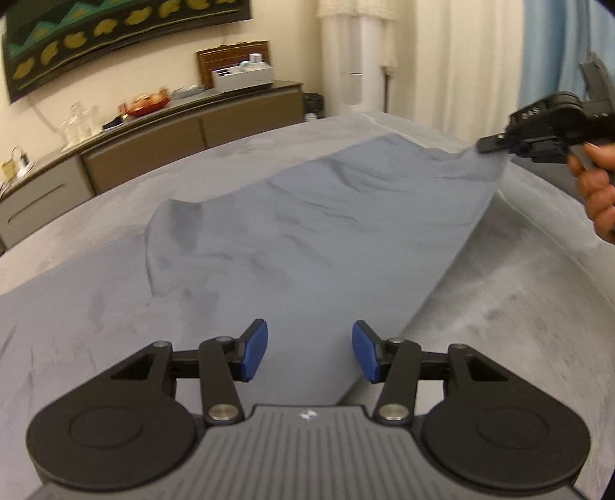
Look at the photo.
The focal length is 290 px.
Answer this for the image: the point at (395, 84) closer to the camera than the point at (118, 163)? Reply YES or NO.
NO
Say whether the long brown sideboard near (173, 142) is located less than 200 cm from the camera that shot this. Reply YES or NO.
YES
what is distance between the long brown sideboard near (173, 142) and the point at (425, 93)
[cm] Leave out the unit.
151.4
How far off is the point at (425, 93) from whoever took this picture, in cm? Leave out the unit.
150.0
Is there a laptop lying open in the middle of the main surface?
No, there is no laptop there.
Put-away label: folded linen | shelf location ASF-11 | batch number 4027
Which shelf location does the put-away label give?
Shelf location ASF-11
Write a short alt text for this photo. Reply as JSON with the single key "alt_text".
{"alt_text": "A wrist-level view of a room where a grey cloth lies rumpled over a large surface, with one corner lifted at the right."}
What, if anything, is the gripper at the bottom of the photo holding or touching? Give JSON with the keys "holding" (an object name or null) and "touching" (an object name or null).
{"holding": "grey cloth", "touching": "grey cloth"}
